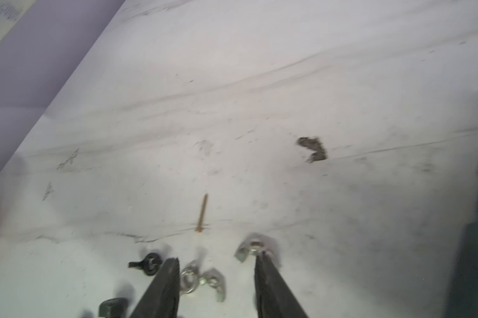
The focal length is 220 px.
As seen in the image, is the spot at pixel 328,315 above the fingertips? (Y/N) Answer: N.
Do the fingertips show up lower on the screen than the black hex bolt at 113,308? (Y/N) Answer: N.
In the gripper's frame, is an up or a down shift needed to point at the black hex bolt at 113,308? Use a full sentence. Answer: In the gripper's own frame, pointing straight at the black hex bolt at 113,308 requires the gripper to move down.
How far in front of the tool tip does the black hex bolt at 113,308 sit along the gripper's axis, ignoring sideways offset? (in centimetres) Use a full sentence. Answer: For the fingertips to be even with the black hex bolt at 113,308, the arm must advance 5.9 centimetres.
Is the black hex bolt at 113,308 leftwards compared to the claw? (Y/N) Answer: Y
